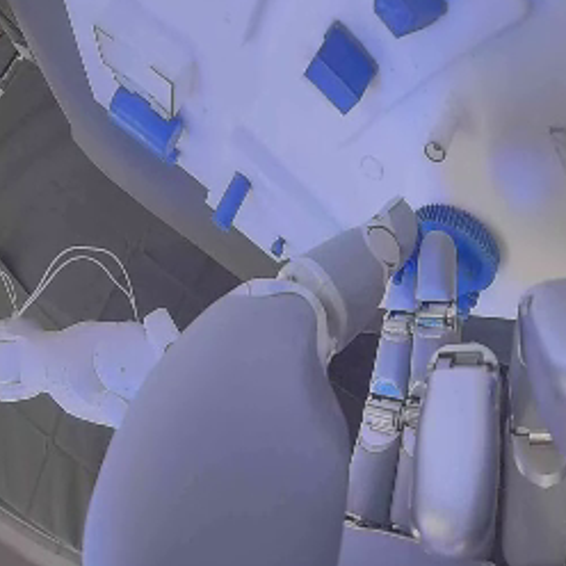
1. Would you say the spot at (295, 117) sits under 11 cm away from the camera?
no
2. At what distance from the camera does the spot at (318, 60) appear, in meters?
It's roughly 0.11 m from the lens.
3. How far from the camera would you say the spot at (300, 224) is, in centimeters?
I'd estimate 27 cm.
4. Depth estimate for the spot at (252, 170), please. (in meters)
The camera is 0.25 m from the spot at (252, 170).
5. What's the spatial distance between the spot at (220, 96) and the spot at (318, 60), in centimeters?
My estimate is 11 cm.
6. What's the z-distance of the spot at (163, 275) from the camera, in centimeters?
Approximately 124 cm.
